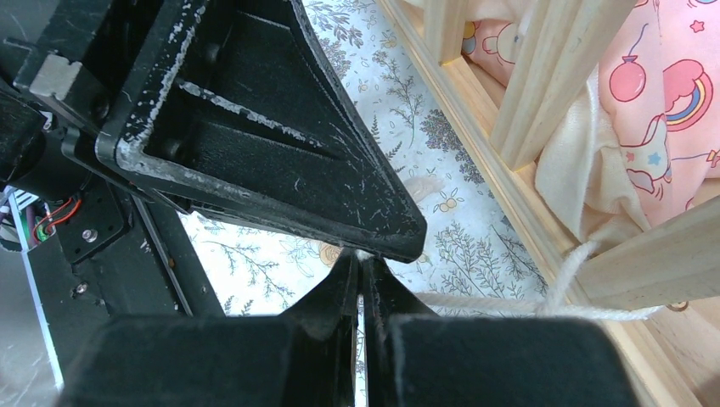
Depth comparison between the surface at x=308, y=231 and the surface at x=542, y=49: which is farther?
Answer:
The more distant is the surface at x=542, y=49.
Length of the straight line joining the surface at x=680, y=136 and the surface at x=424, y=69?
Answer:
It comes to 16.3 centimetres.
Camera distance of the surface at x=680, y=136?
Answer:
Approximately 17.5 centimetres.
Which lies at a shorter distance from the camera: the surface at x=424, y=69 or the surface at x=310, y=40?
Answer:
It looks like the surface at x=310, y=40 is nearer.
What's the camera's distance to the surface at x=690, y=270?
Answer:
Around 11.3 centimetres.
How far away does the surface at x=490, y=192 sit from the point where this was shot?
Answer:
It's roughly 33.8 centimetres from the lens.
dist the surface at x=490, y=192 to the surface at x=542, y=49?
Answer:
It comes to 21.0 centimetres.
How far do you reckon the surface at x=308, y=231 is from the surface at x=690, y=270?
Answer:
I get 11.9 centimetres.
